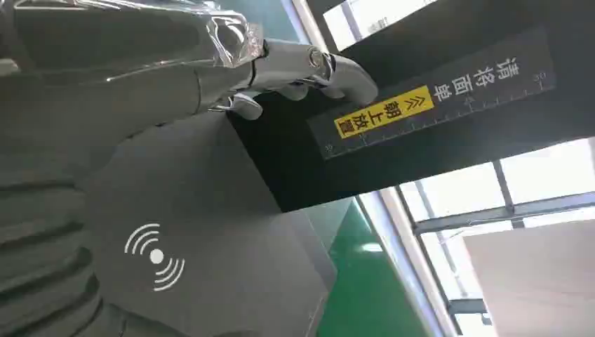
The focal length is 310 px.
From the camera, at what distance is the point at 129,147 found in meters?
0.260

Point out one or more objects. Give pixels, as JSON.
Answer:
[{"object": "black post", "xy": [421, 104]}]
